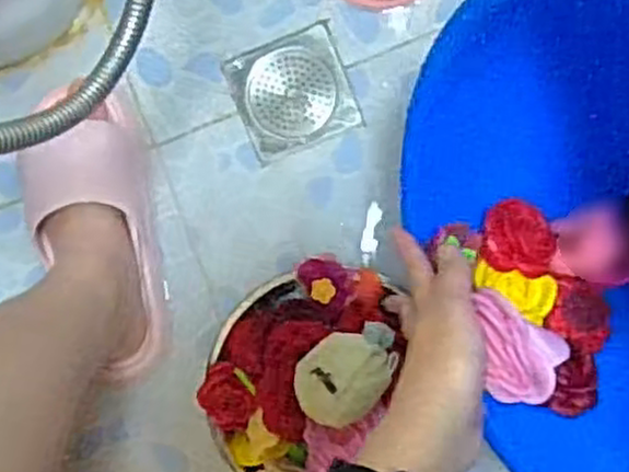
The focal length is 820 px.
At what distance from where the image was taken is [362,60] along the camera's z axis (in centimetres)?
72.1

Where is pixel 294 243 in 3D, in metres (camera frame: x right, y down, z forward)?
(-0.018, 0.007, 0.736)

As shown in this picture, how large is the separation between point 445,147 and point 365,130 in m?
0.232

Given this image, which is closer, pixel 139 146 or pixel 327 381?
pixel 327 381

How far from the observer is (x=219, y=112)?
0.740 m

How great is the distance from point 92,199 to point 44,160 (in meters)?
0.052

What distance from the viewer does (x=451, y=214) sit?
52.2cm

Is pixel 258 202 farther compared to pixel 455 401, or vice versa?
pixel 258 202

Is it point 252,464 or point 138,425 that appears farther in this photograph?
point 138,425

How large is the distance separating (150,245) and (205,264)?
0.051 meters

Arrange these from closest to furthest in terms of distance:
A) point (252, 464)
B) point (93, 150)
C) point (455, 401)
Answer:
point (455, 401) → point (252, 464) → point (93, 150)

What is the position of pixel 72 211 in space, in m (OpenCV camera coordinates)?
(-0.197, -0.020, 0.665)

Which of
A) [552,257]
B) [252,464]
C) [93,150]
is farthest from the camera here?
[93,150]

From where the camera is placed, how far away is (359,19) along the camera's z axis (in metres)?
0.720

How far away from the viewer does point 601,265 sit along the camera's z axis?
544 mm

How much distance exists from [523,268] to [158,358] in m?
0.342

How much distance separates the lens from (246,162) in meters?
0.734

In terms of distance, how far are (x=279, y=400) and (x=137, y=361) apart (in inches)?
6.93

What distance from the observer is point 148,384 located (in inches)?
28.56

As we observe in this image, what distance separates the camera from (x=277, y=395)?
0.598 m

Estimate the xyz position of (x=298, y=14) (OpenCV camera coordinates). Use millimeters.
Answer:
(-15, -199, 735)

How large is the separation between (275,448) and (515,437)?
0.614 ft

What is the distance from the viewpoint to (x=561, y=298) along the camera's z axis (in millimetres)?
541
